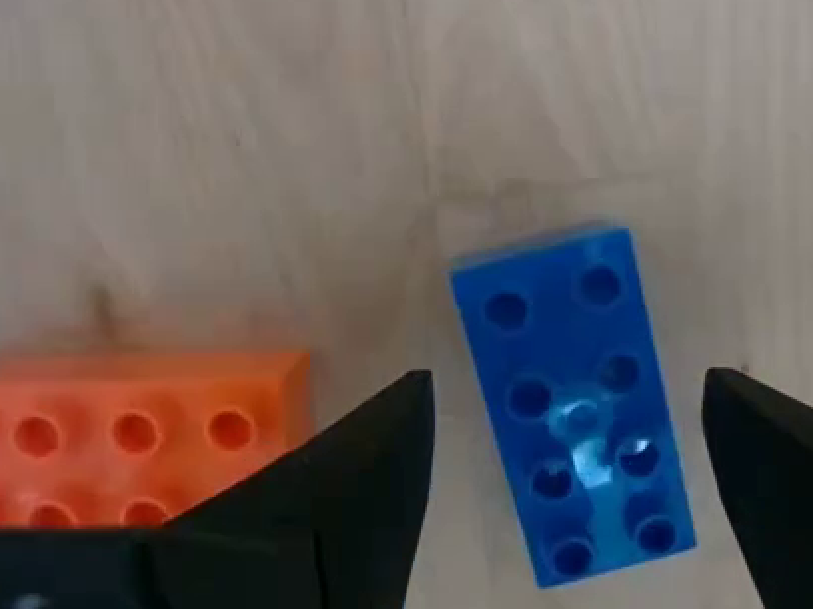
**If I nudge the gripper to the left, will it move away from the orange block at (112, 430)?
[A] No
[B] Yes**
A

**Which is it in the photo: is the orange block at (112, 430) to the left or to the right of the blue block at (580, 412)?
[A] left
[B] right**
A

